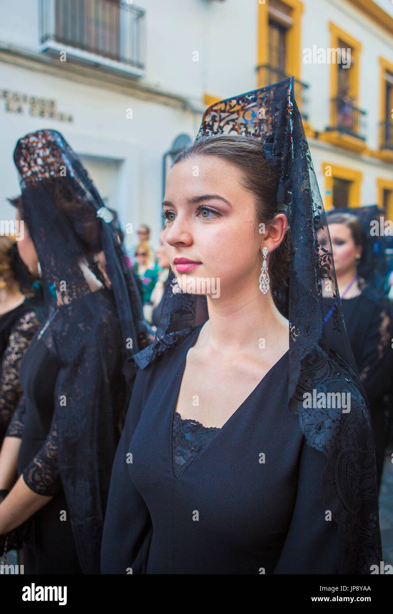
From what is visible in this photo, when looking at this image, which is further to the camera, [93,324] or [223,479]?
[93,324]

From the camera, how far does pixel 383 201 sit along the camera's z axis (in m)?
13.6

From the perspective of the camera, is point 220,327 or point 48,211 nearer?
point 220,327

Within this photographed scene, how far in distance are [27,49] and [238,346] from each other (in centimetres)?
613

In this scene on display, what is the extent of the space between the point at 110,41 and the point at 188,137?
182cm

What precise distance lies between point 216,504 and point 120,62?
719cm

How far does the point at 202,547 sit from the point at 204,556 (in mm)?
27

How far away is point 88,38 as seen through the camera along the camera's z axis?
6645 mm

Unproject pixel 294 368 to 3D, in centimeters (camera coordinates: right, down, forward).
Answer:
(23, 15, 109)

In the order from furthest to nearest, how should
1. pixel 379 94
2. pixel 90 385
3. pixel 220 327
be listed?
pixel 379 94 > pixel 90 385 > pixel 220 327

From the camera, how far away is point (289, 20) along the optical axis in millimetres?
9430

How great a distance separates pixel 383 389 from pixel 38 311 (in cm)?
197

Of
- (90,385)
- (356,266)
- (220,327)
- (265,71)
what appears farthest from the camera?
(265,71)

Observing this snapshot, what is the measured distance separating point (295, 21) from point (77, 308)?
10075 millimetres

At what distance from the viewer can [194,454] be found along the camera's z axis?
1.16 m

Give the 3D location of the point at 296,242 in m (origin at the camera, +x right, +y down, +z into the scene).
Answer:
(0.26, -0.17, 1.18)

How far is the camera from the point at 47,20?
6.08 metres

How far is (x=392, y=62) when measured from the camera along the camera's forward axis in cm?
1166

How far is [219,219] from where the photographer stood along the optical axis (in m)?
1.18

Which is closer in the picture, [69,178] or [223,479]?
[223,479]

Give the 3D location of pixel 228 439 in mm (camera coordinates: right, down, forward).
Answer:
(78, 325, 1118)

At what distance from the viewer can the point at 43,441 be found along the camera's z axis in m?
1.79

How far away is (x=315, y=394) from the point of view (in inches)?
41.5
